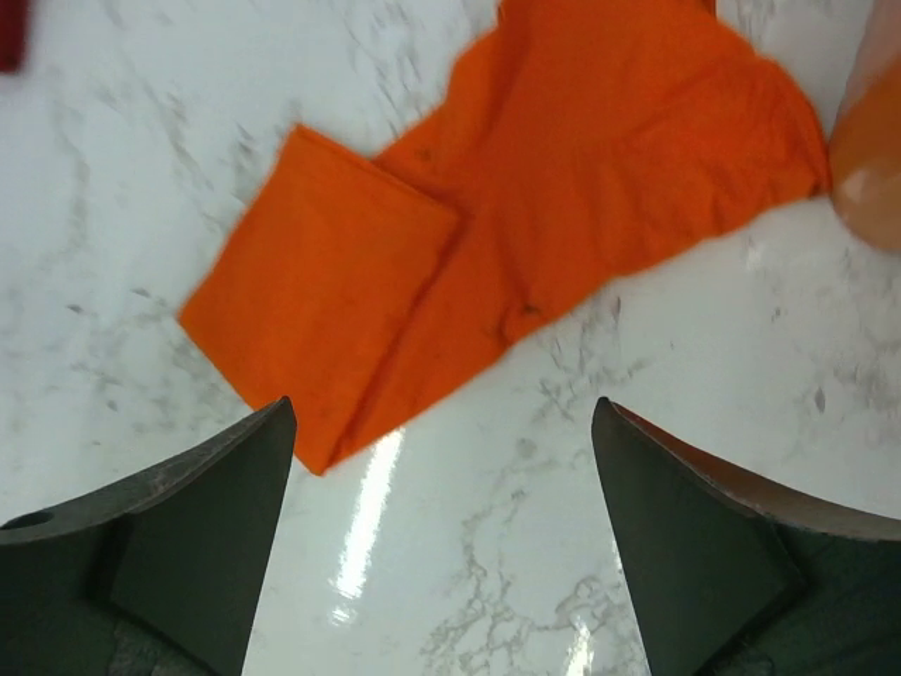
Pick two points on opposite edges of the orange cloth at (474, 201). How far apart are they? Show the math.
Actual size: about 41.3 cm
Endpoints: (207, 353), (748, 47)
Size in pixels = sqrt((748 - 207)^2 + (353 - 47)^2) = 622 px
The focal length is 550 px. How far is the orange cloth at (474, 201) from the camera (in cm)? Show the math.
Distance = focal length * actual size / size in pixels = 550 * 41.3 / 622 = 36.5 cm
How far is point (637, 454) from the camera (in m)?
0.12
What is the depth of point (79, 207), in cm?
45.2
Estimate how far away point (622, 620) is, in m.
0.33
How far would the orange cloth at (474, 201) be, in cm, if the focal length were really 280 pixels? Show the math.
Distance = focal length * actual size / size in pixels = 280 * 41.3 / 622 = 18.6 cm
